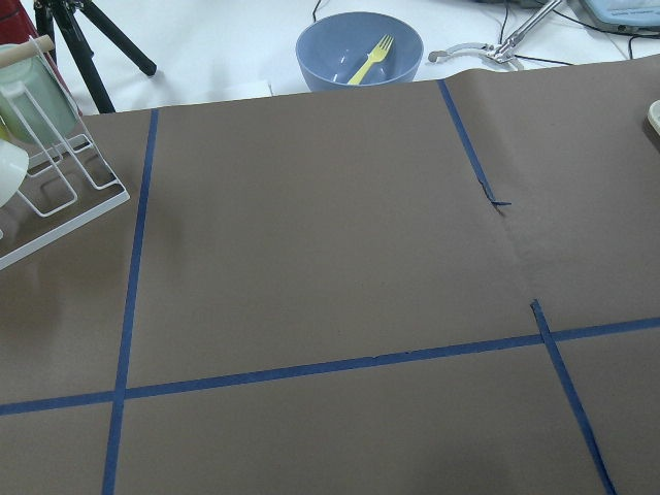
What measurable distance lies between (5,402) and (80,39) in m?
0.527

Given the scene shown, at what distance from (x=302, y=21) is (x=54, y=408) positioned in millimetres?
812

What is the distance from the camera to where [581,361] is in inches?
17.31

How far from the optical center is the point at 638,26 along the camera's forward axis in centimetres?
86.9

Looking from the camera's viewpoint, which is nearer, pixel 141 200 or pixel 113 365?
pixel 113 365

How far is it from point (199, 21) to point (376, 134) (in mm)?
561

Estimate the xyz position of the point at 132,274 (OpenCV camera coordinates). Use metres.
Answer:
(-0.209, 0.026, 0.505)

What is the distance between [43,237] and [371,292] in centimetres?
36.2

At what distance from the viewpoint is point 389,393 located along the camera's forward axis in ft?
1.403

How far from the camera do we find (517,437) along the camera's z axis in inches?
15.91

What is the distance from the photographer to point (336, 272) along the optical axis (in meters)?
0.500

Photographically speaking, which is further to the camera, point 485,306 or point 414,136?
point 414,136

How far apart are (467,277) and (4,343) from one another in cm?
46.3

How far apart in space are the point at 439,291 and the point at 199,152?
1.124ft

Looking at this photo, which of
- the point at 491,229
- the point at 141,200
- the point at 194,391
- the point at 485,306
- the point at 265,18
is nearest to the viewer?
the point at 194,391

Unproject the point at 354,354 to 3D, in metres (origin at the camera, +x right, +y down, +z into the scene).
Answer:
(0.022, 0.098, 0.450)

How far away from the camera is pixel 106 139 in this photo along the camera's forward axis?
62.2cm

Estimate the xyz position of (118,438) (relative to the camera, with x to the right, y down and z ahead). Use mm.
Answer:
(-183, 162, 412)

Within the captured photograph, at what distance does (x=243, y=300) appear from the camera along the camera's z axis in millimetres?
485

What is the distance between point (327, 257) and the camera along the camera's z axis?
51.2 centimetres

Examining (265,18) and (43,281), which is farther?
(265,18)

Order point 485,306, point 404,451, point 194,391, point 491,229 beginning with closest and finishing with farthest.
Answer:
point 404,451 → point 194,391 → point 485,306 → point 491,229

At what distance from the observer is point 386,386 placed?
43.2 centimetres
